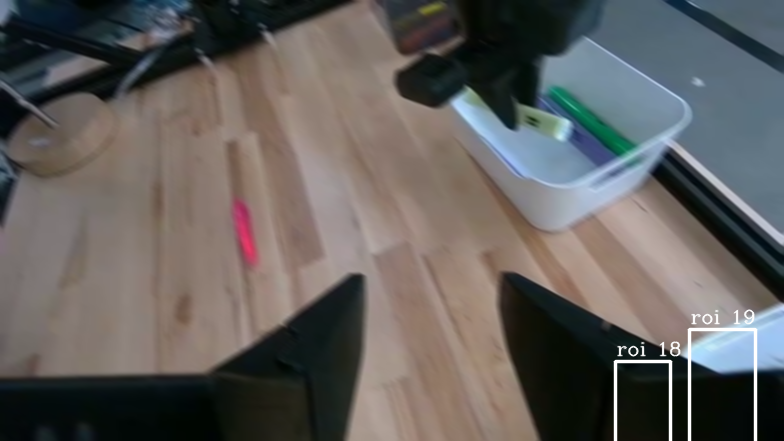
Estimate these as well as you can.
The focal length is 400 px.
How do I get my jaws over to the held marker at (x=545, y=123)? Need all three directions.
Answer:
4.4 in to the right, 0.6 in up, 9.6 in forward
